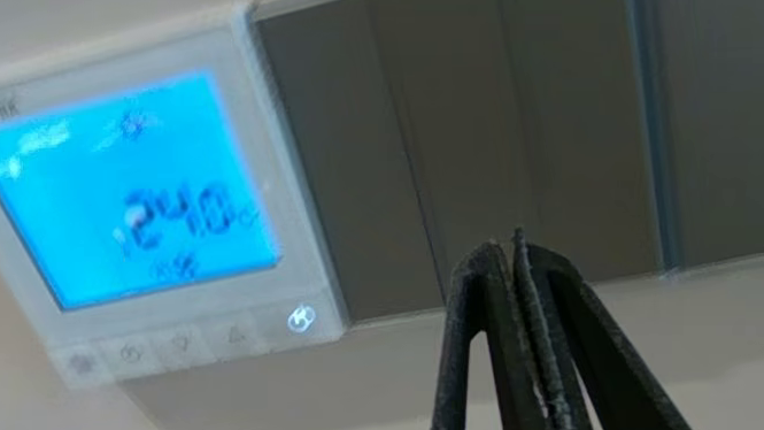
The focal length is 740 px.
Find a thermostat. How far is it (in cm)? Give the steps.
Position in the image: (110, 154)
Endpoints: (80, 53), (173, 369)
Size in pixels = √((173 − 80)² + (369 − 53)²) = 329 px
Actual size ≈ 8.4 cm
Depth = focal length × actual size / size in pixels = 740 × 8.4 / 329 = 18.9 cm
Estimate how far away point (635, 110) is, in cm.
16.7
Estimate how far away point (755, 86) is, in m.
0.164
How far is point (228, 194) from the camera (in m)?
0.179
